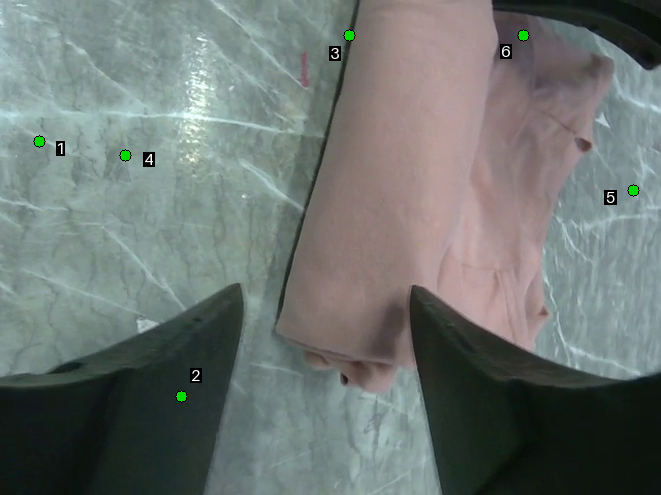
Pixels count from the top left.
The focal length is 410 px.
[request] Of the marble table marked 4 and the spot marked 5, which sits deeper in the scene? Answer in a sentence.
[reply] That's the spot marked 5.
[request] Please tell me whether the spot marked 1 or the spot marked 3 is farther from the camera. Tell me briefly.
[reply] The spot marked 3.
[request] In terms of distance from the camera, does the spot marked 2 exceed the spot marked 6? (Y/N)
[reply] N
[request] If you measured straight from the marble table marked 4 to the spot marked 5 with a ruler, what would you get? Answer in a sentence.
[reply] It comes to 43.7cm.
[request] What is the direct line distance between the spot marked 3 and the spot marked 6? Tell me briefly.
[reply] Estimated: 12.3cm.
